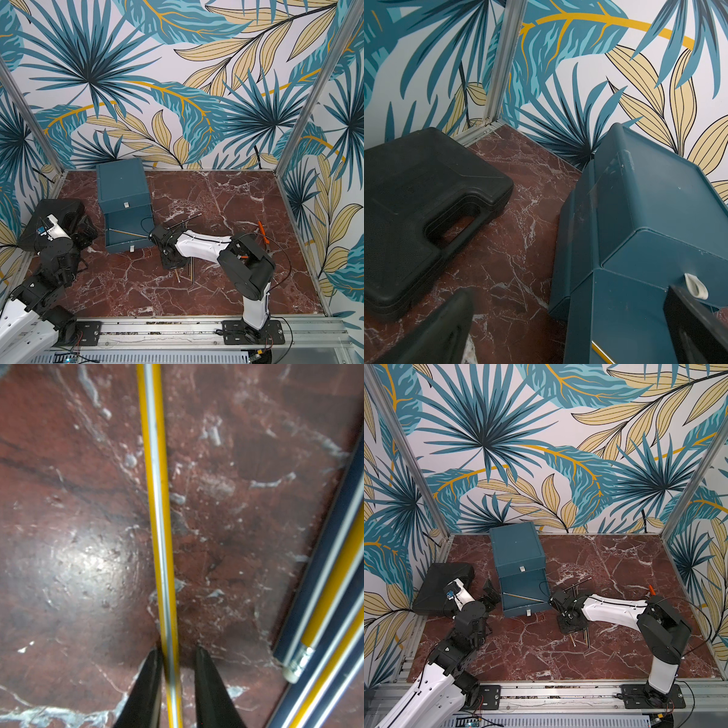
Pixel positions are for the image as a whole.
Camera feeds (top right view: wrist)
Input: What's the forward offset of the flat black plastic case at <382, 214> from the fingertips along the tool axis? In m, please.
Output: ~0.136 metres.
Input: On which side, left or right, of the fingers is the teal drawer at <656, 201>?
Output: Right.
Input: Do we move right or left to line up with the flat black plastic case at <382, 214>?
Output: Left.
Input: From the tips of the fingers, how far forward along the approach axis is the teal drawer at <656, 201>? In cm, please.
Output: ~12.4 centimetres.
